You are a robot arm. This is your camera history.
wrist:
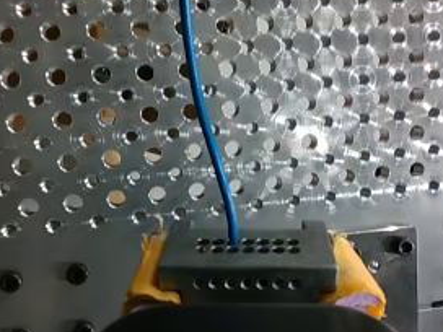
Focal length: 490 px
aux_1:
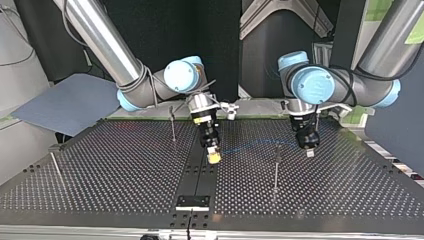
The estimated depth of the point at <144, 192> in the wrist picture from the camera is 24cm.
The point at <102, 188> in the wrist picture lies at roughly 24cm from the camera.
